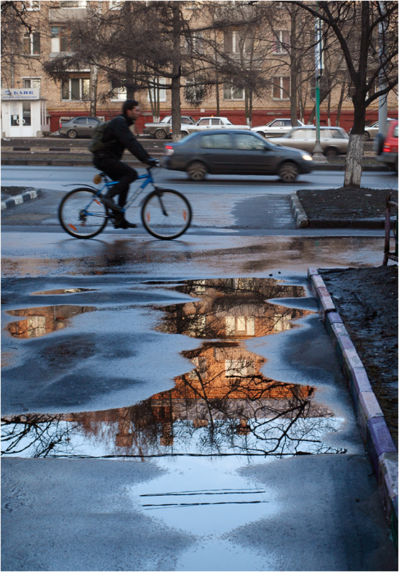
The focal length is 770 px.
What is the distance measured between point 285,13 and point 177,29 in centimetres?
529

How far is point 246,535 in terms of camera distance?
9.79 feet

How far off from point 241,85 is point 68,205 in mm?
21928

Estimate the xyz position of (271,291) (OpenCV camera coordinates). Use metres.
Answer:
(0.69, 0.05, 7.38)

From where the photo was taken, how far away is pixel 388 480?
3.11m

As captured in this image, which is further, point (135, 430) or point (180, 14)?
point (180, 14)

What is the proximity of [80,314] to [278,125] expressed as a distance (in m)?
41.4

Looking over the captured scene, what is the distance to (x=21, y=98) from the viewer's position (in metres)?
56.6

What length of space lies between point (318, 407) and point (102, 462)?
1353 millimetres

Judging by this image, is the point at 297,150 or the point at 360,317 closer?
the point at 360,317

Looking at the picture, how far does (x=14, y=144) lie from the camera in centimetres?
4522

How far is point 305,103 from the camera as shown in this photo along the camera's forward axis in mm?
54375

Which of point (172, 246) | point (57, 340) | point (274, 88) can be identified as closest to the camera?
point (57, 340)

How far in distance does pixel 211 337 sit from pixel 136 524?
2840 mm

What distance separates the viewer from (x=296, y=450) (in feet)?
12.5

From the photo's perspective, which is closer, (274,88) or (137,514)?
(137,514)

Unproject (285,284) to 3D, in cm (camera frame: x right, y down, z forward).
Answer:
(86, -1, 771)

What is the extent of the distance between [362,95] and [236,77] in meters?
15.9

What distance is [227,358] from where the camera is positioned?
533cm

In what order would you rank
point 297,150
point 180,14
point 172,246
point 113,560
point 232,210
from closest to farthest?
point 113,560 < point 172,246 < point 232,210 < point 297,150 < point 180,14

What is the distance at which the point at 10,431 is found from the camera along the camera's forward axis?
4.09 metres

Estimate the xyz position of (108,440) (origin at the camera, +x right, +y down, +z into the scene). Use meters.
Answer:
(-0.47, 0.80, 3.95)

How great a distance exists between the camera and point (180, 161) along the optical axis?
2125cm
